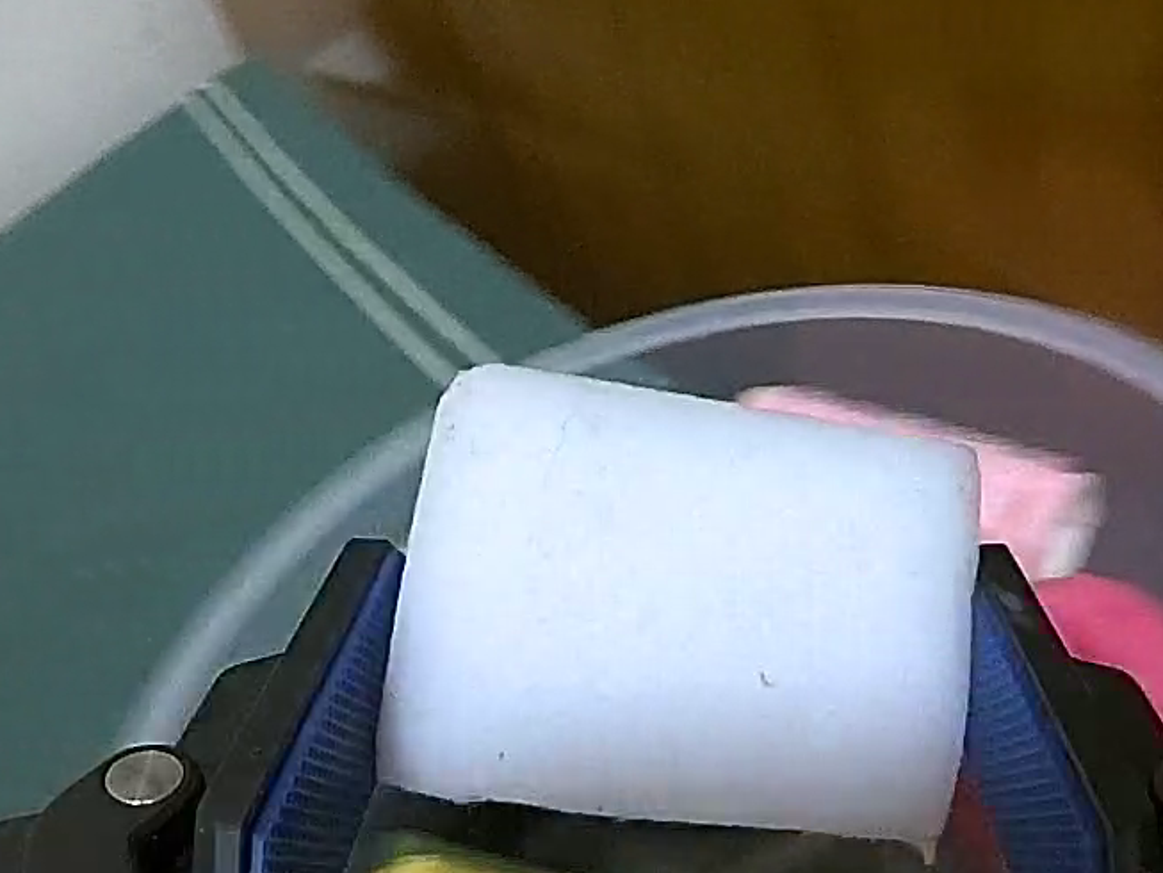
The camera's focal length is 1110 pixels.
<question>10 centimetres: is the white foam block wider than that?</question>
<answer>Nope</answer>
